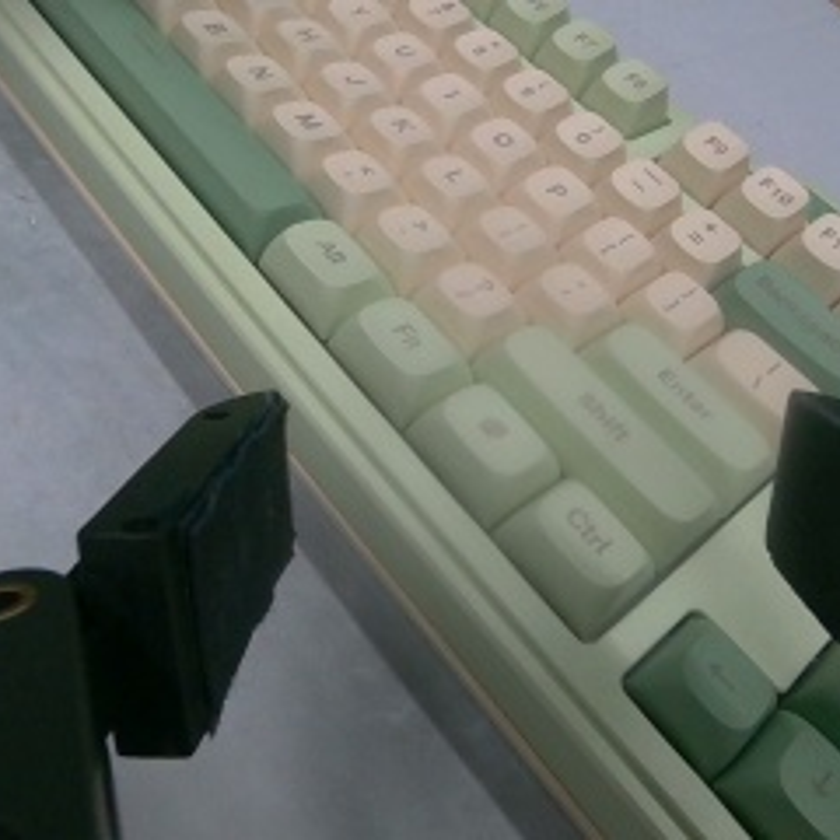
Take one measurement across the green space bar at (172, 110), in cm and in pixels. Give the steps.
Actual size ≈ 1.7 cm
Edge pixels: (146, 134), (204, 84)
Size in pixels = sqrt((204 - 146)^2 + (134 - 84)^2) = 77 px
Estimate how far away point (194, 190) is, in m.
0.16
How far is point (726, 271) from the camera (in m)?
0.17
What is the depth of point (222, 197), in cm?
15.1
